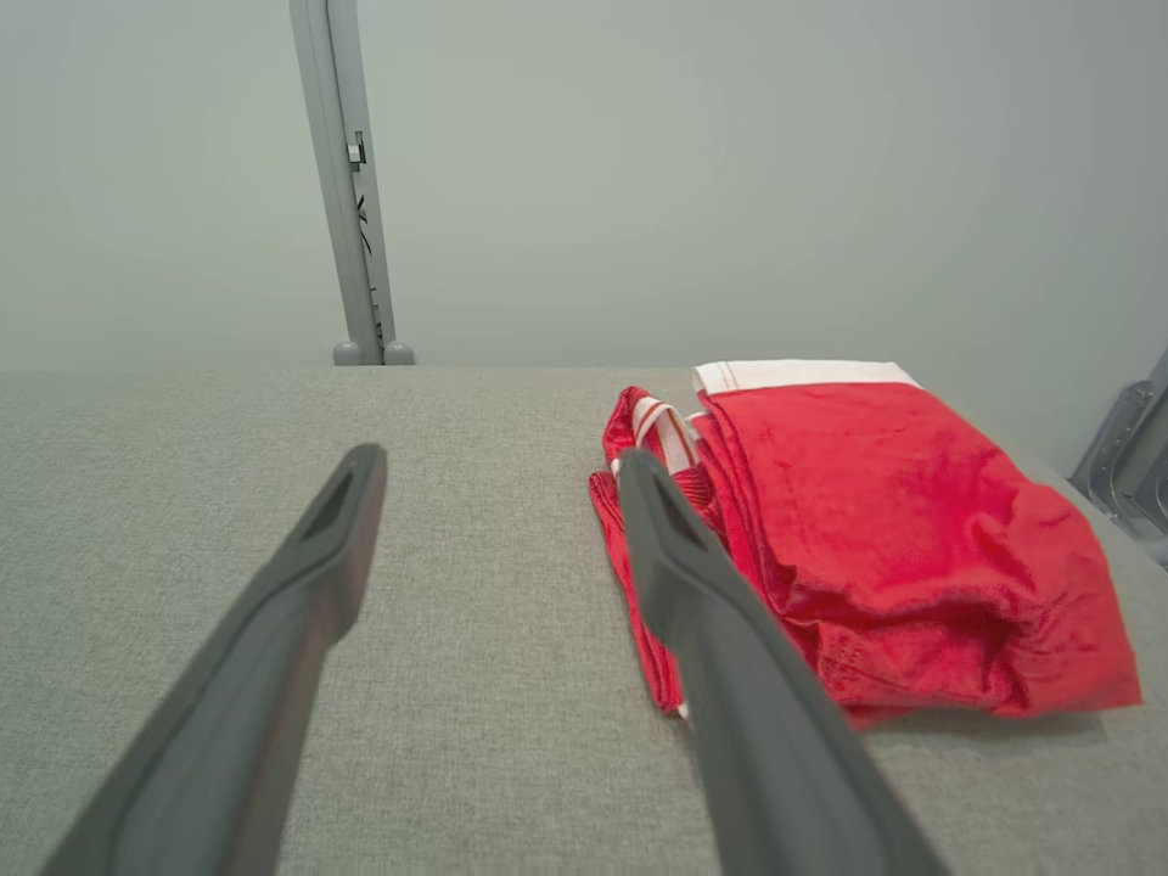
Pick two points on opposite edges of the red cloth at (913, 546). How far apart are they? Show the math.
Actual size: about 17.7 cm
Edges: (779, 362), (1036, 714)
Size in the image = sqrt((1036 - 779)^2 + (714 - 362)^2) = 436 px
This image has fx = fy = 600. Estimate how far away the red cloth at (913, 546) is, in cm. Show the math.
Depth = focal length * actual size / size in the image = 600 * 17.7 / 436 = 24.4 cm
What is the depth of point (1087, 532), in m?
0.23
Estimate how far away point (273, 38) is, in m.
0.60
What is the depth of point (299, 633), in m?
0.07
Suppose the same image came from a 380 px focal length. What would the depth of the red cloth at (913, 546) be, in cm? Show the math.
Depth = focal length * actual size / size in the image = 380 * 17.7 / 436 = 15.4 cm
